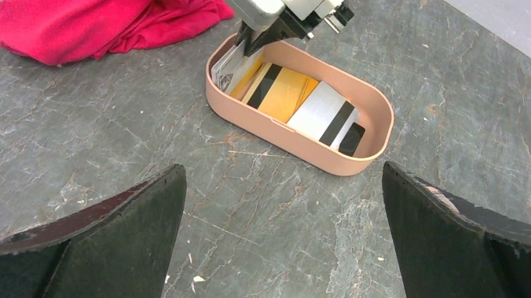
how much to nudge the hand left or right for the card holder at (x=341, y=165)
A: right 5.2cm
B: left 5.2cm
A
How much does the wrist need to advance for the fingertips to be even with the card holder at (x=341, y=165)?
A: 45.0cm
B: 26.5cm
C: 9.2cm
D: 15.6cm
C
